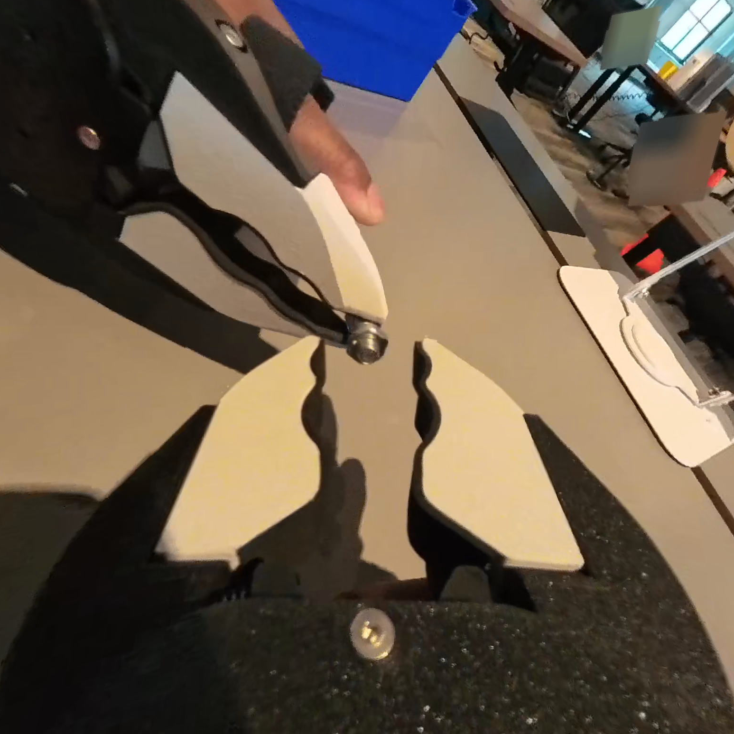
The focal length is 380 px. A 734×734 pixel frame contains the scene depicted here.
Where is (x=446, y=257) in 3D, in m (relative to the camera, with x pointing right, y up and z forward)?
(0.068, 0.094, 0.325)

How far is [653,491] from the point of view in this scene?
0.30 m

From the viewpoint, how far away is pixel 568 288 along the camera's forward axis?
15.51 inches

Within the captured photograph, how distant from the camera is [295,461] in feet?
0.25

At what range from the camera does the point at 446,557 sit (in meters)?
0.07

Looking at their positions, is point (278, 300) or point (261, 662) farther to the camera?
point (278, 300)

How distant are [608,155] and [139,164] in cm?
551.8

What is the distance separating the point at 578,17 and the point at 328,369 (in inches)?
126.19

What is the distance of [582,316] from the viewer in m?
0.39

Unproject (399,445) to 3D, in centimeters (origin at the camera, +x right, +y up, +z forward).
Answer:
(1.8, -4.3, 21.2)

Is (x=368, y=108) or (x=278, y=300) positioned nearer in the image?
(x=278, y=300)

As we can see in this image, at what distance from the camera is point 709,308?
160.7 centimetres

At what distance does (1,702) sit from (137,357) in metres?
0.14

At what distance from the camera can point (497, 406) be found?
0.307ft

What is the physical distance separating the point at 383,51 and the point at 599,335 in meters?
0.35

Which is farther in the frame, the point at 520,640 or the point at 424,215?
the point at 424,215

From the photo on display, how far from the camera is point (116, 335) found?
0.563ft

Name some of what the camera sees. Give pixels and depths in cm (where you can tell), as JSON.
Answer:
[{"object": "clear acrylic stand", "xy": [644, 354]}, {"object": "grey table", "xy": [456, 206], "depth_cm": 37.8}, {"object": "nut", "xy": [367, 344], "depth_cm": 13.3}]
